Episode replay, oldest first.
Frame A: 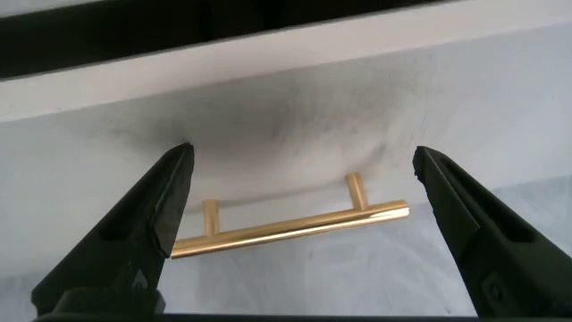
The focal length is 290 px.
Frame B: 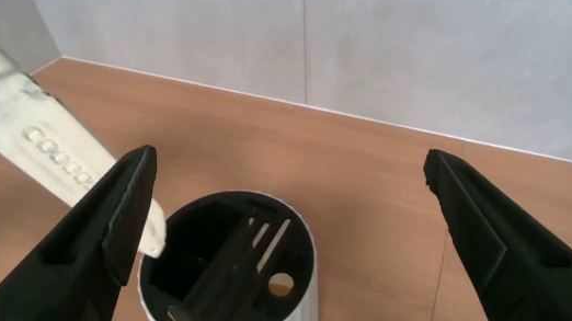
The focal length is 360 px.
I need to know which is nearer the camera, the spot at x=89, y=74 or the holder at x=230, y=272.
holder at x=230, y=272
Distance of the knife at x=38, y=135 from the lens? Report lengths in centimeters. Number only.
19.1
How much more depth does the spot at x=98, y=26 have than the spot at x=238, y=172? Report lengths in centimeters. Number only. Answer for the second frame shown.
25.6
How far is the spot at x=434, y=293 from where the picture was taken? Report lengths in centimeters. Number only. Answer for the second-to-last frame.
52.9
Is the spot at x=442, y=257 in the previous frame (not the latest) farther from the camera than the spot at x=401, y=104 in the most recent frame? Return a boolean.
False
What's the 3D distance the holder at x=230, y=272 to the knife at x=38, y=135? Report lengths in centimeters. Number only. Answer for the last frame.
16.4
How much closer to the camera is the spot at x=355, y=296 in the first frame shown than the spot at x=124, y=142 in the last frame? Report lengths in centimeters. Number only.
22.7
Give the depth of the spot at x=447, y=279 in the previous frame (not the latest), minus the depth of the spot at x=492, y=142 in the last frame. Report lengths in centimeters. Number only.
-12.4
